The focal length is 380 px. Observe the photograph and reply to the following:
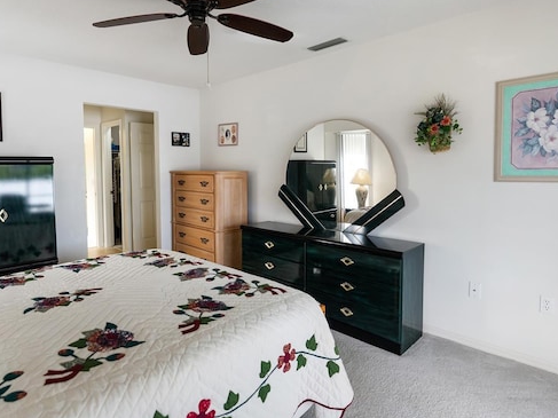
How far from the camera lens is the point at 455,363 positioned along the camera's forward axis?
2.66 m

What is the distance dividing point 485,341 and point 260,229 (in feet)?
6.81

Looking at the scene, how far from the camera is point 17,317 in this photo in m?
1.53

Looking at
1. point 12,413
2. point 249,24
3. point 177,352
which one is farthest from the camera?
point 249,24

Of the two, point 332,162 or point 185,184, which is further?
point 185,184

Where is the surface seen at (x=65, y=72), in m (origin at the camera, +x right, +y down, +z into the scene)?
(-2.21, -1.41, 3.86)

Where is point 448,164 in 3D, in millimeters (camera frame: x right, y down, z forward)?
(1281, -337, 2956)

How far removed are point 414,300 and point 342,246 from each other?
67cm

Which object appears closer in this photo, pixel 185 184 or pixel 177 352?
pixel 177 352

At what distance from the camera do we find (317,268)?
10.7 feet

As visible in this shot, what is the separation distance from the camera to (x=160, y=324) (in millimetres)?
1496

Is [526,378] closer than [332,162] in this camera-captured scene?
Yes

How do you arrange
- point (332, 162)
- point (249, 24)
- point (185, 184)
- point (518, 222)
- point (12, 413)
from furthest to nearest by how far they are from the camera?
point (185, 184), point (332, 162), point (518, 222), point (249, 24), point (12, 413)

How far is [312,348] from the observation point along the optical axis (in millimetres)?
1713

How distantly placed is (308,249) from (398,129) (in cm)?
125

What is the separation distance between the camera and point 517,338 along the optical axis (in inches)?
106

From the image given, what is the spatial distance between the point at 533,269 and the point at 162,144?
4043mm

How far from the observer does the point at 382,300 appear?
2.83m

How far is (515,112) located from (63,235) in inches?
163

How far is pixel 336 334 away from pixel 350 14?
2435 millimetres

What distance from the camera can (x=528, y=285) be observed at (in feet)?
8.64

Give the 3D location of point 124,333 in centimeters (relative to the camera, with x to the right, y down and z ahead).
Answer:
(-59, 48, 142)

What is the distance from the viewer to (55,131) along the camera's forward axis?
12.5ft
